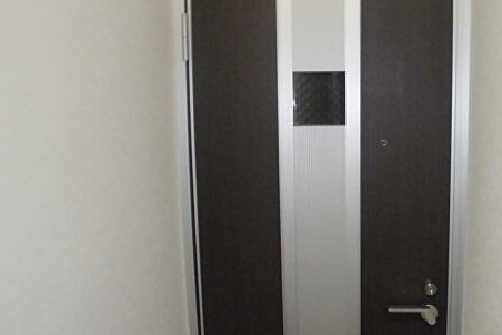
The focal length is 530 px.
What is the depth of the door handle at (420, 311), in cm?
163.0
